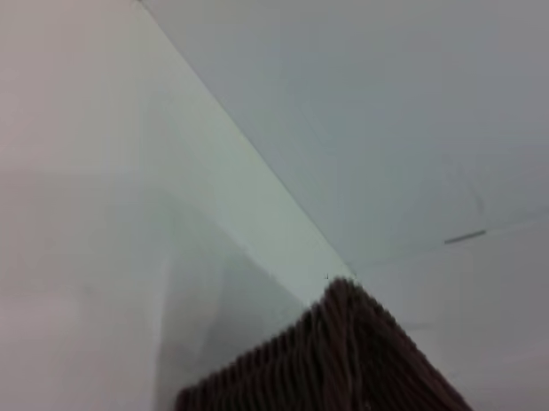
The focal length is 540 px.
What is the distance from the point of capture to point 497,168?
20.64 inches

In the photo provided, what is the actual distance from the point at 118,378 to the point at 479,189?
16.48 inches

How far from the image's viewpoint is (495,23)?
1.331 feet

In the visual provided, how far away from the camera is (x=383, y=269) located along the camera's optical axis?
657 mm

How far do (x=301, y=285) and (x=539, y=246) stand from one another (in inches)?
11.86

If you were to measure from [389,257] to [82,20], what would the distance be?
1.450 ft

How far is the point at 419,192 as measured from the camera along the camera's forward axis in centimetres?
55.1

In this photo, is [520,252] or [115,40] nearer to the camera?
[115,40]

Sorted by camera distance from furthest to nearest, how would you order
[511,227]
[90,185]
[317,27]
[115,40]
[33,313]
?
[511,227]
[317,27]
[115,40]
[90,185]
[33,313]

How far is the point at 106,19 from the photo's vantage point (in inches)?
13.41

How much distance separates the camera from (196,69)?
0.436 metres

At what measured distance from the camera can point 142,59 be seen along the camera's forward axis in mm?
365

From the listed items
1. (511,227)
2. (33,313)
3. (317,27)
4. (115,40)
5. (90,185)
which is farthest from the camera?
(511,227)

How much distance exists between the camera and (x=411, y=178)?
0.535 metres

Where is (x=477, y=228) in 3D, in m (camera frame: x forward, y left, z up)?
(0.595, -0.220, -0.025)

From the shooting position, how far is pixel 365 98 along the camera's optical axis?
1.509ft

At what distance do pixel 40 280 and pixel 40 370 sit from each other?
37 mm

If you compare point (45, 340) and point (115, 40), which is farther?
point (115, 40)

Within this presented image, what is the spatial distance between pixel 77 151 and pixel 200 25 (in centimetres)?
18.0

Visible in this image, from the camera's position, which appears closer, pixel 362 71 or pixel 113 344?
pixel 113 344

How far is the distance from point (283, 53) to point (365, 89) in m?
0.077

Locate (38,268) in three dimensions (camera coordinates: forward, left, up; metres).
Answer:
(0.225, 0.098, -0.026)

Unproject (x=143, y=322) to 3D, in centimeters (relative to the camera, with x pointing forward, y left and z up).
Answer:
(27.3, 6.6, -6.0)
